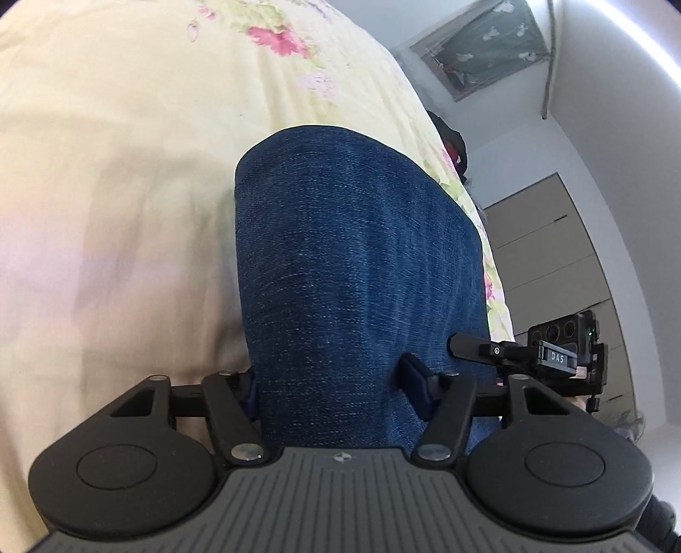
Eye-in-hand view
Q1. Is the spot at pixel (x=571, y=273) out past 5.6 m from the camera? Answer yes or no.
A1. no

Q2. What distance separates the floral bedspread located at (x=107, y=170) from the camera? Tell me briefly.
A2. The floral bedspread located at (x=107, y=170) has a depth from the camera of 0.127 m.

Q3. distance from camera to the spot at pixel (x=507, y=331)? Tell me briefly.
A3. In this image, the depth of the spot at pixel (x=507, y=331) is roughly 0.470 m.

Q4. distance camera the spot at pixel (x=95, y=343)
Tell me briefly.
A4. The depth of the spot at pixel (x=95, y=343) is 0.102 m.

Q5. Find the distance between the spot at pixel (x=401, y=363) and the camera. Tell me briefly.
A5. The distance from the camera to the spot at pixel (x=401, y=363) is 0.136 m.

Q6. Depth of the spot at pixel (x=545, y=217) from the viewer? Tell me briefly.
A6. The z-distance from the camera to the spot at pixel (x=545, y=217) is 2.518 m.

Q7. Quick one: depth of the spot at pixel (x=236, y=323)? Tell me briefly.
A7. The distance between the lens and the spot at pixel (x=236, y=323) is 0.159 m.

